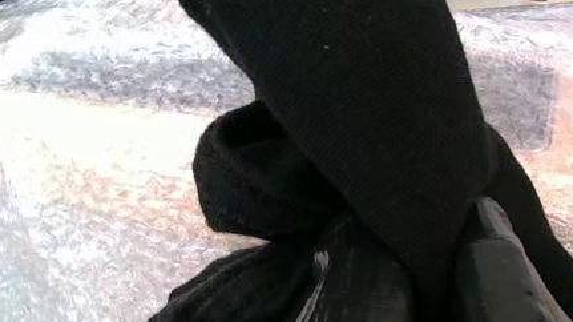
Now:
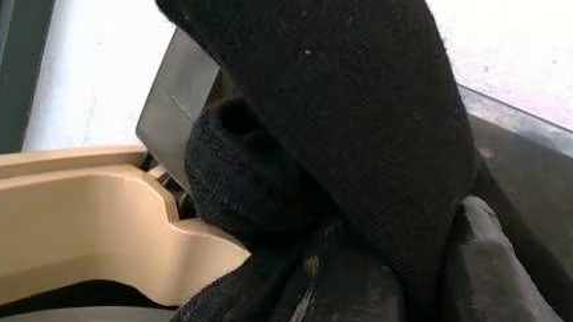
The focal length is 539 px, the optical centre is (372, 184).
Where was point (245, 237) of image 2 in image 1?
on the gripper
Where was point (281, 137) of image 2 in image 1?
on the gripper
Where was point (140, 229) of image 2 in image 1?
hidden
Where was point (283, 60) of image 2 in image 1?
on the gripper
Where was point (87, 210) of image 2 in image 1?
hidden
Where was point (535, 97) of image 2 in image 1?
out of view
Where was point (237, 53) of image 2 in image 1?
on the gripper
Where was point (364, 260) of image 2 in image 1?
on the gripper
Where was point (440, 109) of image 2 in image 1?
on the gripper
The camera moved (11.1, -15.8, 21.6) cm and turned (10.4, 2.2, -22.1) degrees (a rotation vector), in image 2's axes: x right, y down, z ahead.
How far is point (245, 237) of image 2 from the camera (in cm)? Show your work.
Same point in image 1: it moves with the camera, so can't triangulate
Estimated depth ≈ 9.2 cm
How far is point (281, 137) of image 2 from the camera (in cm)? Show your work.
Same point in image 1: it moves with the camera, so can't triangulate
Estimated depth ≈ 6.9 cm
